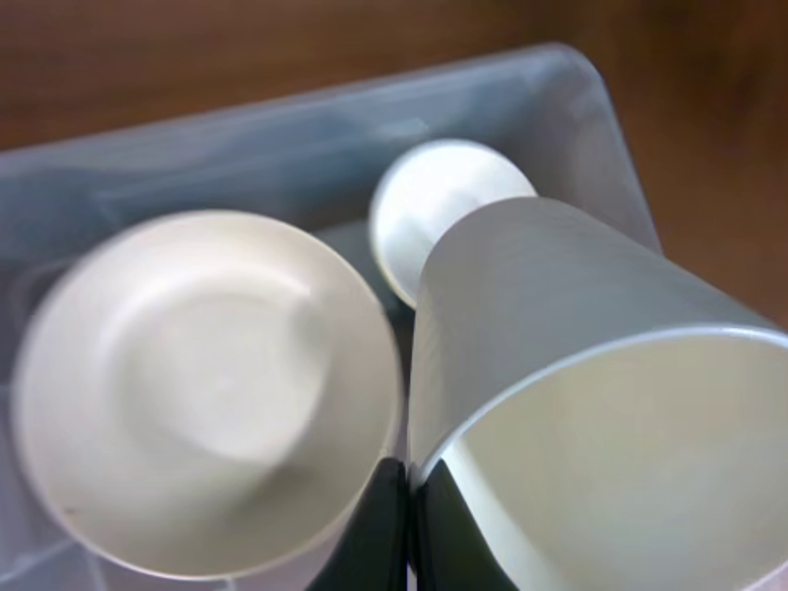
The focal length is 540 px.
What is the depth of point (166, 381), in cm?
33.2
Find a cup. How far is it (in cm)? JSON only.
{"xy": [642, 427], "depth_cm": 14.2}
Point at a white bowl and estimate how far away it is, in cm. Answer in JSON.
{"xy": [209, 368], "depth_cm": 34.0}
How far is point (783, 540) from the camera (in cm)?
10.9
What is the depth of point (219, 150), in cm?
28.2
